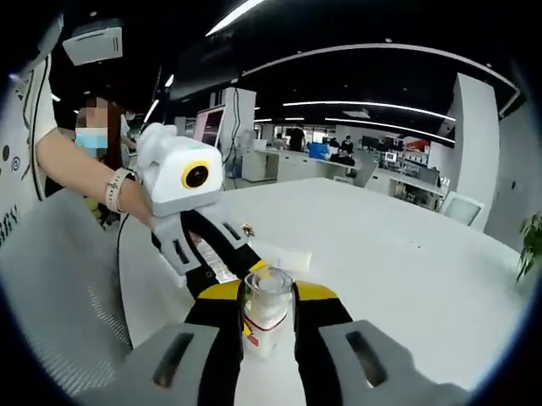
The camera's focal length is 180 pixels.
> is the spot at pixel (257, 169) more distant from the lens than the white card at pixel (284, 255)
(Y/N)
Y.
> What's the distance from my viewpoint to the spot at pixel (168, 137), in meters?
0.14 m.
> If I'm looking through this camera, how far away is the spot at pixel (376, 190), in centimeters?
200 cm.
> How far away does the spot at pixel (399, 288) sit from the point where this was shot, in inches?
9 in.
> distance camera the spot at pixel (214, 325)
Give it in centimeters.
6 cm.
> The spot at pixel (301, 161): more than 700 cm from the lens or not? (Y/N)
N.
